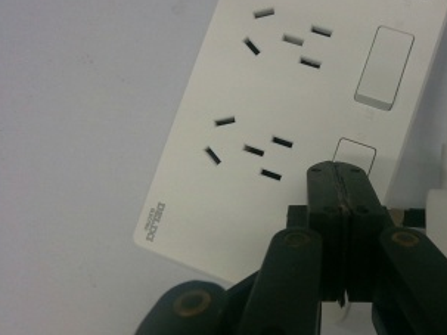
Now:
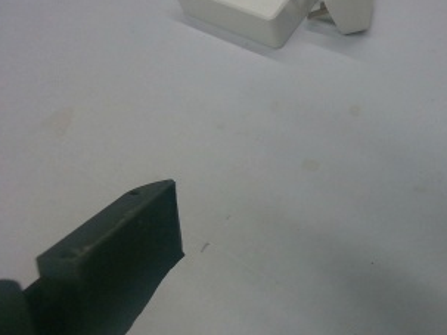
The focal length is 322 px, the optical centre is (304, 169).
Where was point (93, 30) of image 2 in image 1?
[29, 288]
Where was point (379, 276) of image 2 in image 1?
out of view
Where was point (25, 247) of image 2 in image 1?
out of view
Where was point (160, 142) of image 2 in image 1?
out of view
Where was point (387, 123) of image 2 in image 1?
out of view
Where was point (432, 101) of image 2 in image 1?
out of view
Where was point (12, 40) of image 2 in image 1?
out of view
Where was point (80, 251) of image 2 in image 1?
on the gripper
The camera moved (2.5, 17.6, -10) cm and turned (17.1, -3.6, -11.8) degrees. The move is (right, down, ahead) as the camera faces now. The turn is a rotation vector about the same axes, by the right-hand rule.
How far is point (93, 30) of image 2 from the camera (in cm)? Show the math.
Same point in image 1: (29, 288)
Lens distortion: small
Without the rotation = (29, 288) rotated by (-17.1, 3.6, 11.8) degrees = (-2, 336)
Shift in y = 336 − 30 = 306 px
Pixels from centre = 336 − 169 = 167 px
Depth = (focal length × move down − pixels from centre × move ahead) / shift = (322 × 17.6 − 167 × (-10)) / 306 = (5667.2 − (-1670)) / 306 = 7337.2 / 306 = 24.0 cm
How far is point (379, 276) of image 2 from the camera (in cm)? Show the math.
Same point in image 1: out of view, so can't triangulate
Depth ≈ 15.2 cm
